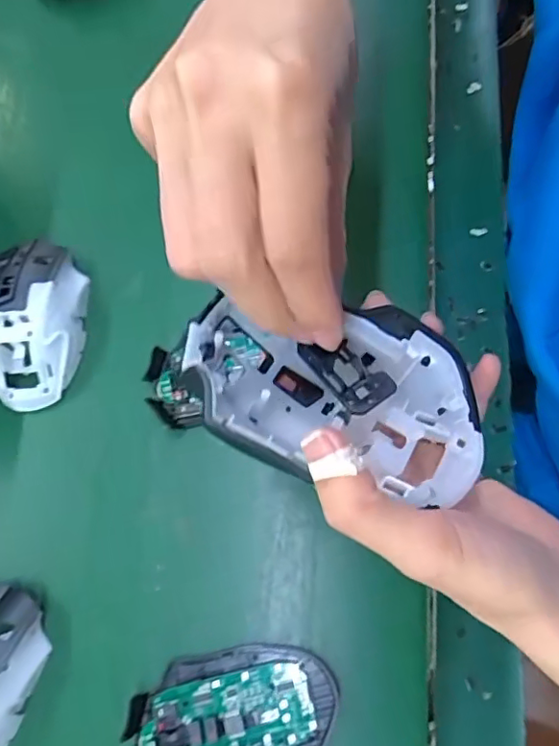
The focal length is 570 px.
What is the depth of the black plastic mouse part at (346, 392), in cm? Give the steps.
Edges: (302, 344), (363, 415)
Physical size ≈ 3.4 cm
Apparent size = √((363 − 302)² + (415 − 344)²) = 94 px
Depth = focal length × physical size ÷ apparent size = 570 × 3.4 ÷ 94 = 20.6 cm
